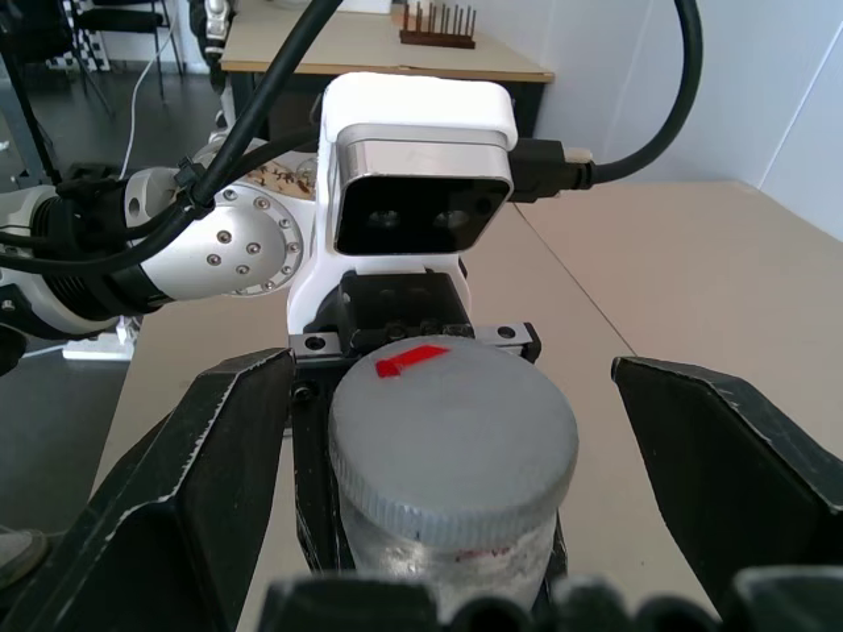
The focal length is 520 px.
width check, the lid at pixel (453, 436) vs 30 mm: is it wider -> Yes
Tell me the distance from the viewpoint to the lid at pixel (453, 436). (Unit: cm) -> 9.1
